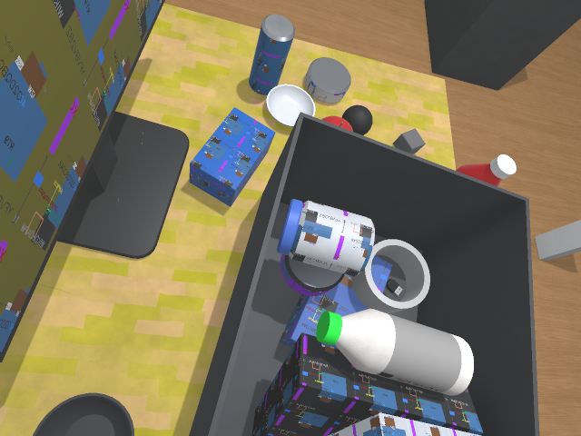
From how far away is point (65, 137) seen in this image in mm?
352

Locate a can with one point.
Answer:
[327,80]

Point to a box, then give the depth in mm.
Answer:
(231,156), 548 mm

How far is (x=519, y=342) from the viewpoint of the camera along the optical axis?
0.397 meters

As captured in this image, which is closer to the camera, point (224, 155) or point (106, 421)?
point (106, 421)

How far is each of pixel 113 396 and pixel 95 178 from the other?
278 mm

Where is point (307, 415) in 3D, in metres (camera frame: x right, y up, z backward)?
(0.017, -0.201, -0.379)

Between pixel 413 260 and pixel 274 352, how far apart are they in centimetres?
23.2

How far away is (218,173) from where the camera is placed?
20.99 inches

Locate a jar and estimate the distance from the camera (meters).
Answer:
(327, 237), 0.417 meters

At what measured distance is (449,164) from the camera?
74.2 centimetres

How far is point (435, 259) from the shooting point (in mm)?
602

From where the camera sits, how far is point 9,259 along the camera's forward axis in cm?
31.0

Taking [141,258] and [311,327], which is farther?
[141,258]

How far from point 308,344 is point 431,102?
622 millimetres

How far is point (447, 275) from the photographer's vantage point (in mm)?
558

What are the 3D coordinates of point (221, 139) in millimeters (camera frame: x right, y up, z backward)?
(-102, 117, -555)

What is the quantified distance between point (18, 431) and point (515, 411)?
539mm

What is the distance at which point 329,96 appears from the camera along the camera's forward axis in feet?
2.280

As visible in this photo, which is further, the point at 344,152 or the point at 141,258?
the point at 141,258
